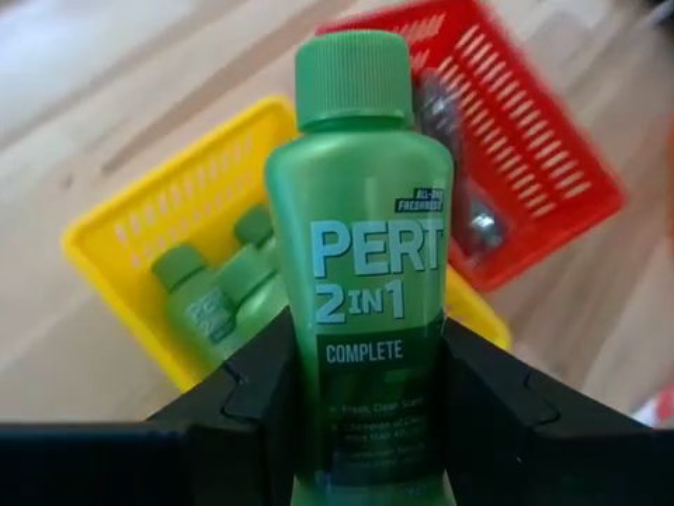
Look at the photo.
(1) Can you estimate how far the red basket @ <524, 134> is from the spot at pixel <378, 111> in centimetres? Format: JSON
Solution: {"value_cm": 29.2}
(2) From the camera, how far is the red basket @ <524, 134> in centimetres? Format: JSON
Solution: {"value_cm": 33.8}
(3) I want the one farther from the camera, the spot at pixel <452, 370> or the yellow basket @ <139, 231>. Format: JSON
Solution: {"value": "yellow basket @ <139, 231>"}
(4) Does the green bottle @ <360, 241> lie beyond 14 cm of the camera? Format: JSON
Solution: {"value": false}
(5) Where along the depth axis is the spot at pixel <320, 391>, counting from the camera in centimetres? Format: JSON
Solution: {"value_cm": 8.0}
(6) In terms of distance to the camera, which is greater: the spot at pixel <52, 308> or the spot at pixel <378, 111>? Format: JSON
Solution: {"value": "spot at pixel <52, 308>"}
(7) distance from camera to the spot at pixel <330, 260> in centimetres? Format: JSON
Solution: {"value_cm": 7.9}
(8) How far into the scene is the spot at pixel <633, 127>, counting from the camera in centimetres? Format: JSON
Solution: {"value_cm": 45.2}
